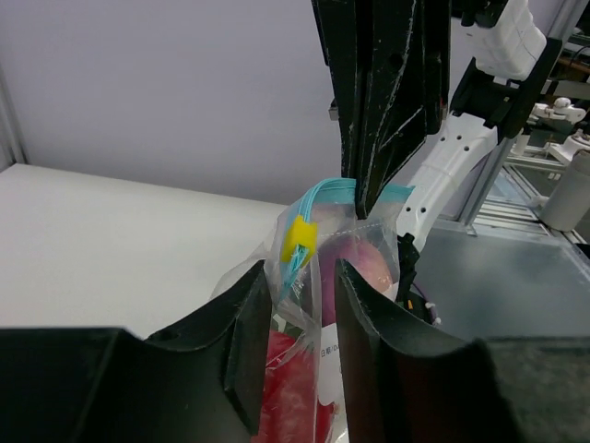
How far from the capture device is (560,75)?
776mm

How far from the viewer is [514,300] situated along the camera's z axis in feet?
2.111

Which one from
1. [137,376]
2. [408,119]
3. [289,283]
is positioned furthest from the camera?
[408,119]

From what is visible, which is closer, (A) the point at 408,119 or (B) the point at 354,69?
(B) the point at 354,69

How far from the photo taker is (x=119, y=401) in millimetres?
33

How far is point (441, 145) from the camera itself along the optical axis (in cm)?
50.0

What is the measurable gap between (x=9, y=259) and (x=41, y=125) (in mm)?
352

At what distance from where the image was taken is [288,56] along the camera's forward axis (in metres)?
0.660

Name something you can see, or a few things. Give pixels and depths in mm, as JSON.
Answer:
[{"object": "yellow slider", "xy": [299, 240], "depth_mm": 149}]

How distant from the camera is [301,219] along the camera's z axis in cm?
15.3

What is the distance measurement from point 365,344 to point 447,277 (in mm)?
663

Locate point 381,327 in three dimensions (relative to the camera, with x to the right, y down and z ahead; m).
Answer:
(0.018, 0.023, 0.079)

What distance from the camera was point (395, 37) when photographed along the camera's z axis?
0.588 ft

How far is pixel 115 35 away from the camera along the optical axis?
65.2 centimetres

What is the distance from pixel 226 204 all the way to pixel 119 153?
26.9 cm

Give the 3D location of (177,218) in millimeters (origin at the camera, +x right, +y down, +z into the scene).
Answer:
(-236, -7, 694)

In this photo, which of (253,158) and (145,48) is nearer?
(145,48)

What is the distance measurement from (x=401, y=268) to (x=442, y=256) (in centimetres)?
29.3
